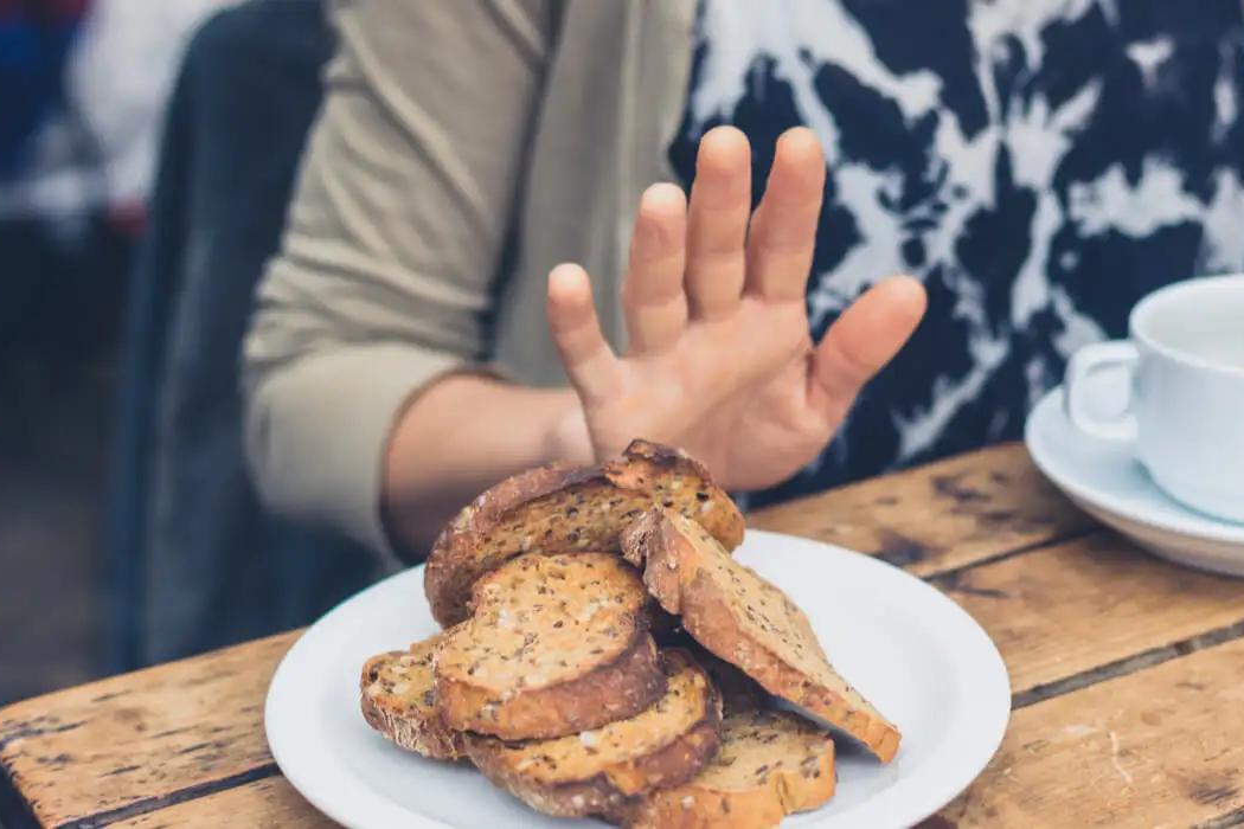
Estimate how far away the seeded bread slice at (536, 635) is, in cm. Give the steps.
Edge pixels: (434, 657), (660, 657)
Actual span ≈ 8.3 cm
Apparent span = 660 - 434 = 226 px
Focal length ≈ 1920 px
Depth = focal length * actual span / apparent span = 1920 * 8.3 / 226 = 70.5 cm
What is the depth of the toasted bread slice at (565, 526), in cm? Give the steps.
Edge pixels: (424, 590), (737, 506)
Actual span ≈ 13.7 cm
Apparent span = sqrt((737 - 424)^2 + (590 - 506)^2) = 324 px
Depth = focal length * actual span / apparent span = 1920 * 13.7 / 324 = 81.2 cm
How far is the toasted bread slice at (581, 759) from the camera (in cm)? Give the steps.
Edge pixels: (495, 785), (717, 690)
Actual span ≈ 8.6 cm
Apparent span = sqrt((717 - 495)^2 + (785 - 690)^2) = 241 px
Depth = focal length * actual span / apparent span = 1920 * 8.6 / 241 = 68.5 cm
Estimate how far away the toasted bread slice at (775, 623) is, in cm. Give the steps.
Edge pixels: (627, 529), (899, 746)
Actual span ≈ 13.0 cm
Apparent span = sqrt((899 - 627)^2 + (746 - 529)^2) = 348 px
Depth = focal length * actual span / apparent span = 1920 * 13.0 / 348 = 71.7 cm
